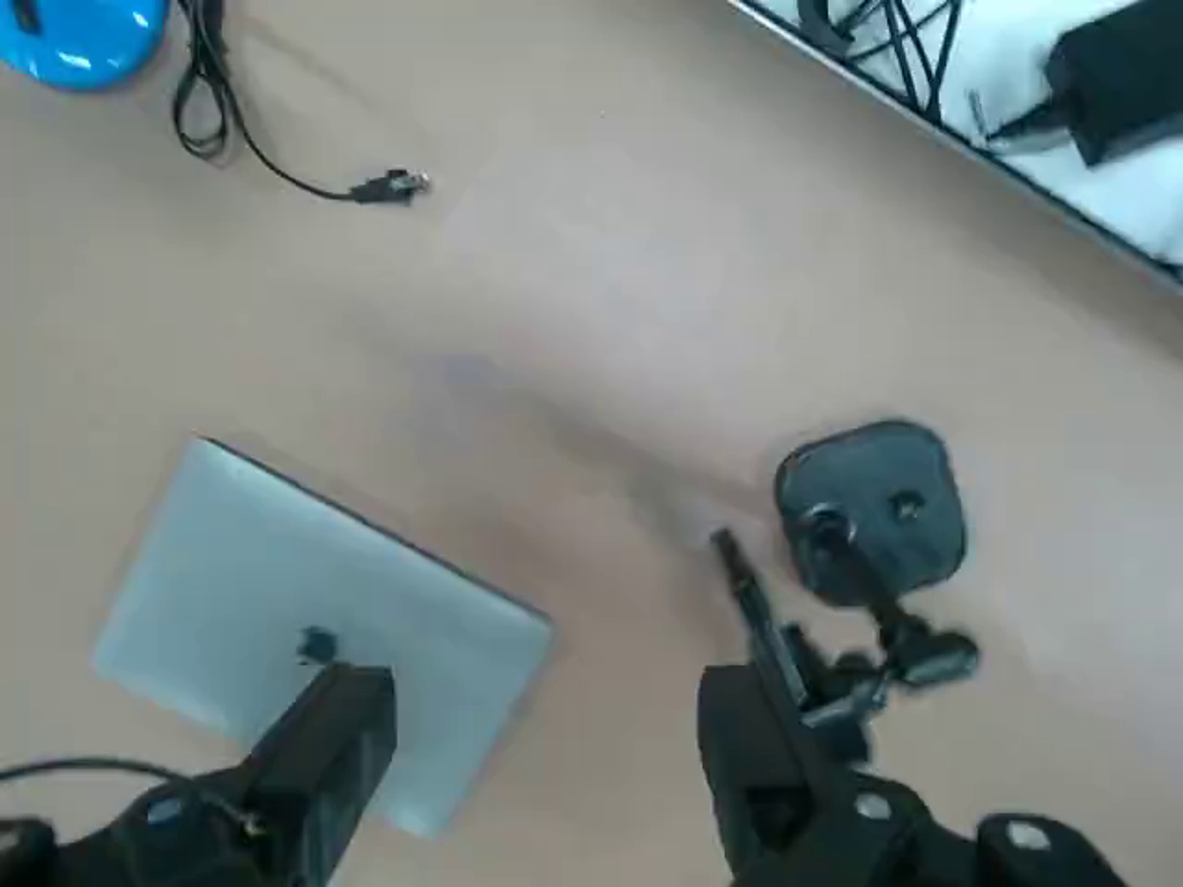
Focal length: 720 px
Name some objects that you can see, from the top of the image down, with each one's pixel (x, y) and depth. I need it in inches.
1. black cable: [207, 65]; 18.8 in
2. black power adapter: [1115, 82]; 17.1 in
3. black cable: [87, 764]; 22.6 in

